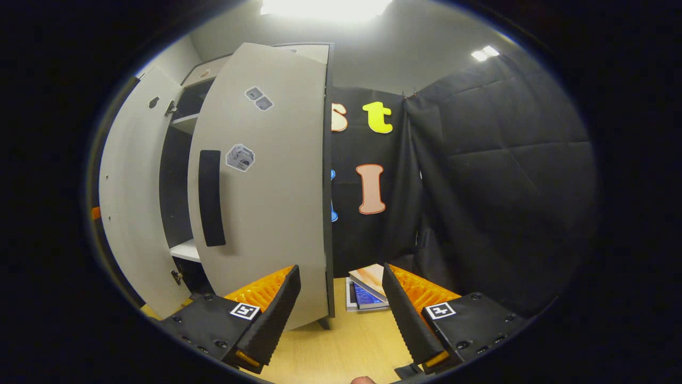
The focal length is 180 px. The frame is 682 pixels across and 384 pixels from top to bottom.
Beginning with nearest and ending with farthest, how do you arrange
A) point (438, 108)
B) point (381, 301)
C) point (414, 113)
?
point (381, 301) < point (438, 108) < point (414, 113)

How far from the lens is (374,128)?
3.212 ft

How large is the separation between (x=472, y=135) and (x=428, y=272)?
0.871 metres

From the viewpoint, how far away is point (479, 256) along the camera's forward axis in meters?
0.510

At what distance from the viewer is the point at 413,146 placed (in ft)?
3.234

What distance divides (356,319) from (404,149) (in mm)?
1055

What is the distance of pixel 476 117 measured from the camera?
49.1 centimetres

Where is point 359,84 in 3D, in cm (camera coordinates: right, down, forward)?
(12.6, -92.0, 98.8)

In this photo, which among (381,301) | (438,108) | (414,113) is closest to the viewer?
(381,301)

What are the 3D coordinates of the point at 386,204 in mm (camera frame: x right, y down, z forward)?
(259, 53, 982)

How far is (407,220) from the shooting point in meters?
0.979

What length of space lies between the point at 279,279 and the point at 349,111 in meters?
1.087

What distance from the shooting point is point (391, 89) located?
1.016 m

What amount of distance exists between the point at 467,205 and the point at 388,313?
0.615m

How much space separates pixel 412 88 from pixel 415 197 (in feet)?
3.151

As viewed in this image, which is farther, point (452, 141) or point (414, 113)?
point (414, 113)

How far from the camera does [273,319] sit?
6.7 cm

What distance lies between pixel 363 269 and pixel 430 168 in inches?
27.93

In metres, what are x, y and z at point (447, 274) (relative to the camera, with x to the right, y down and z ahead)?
(0.571, 0.485, 0.703)

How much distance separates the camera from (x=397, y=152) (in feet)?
3.284

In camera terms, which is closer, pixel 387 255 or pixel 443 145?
pixel 443 145

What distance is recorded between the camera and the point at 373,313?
50.2 centimetres

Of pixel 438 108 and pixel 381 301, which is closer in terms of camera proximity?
pixel 381 301
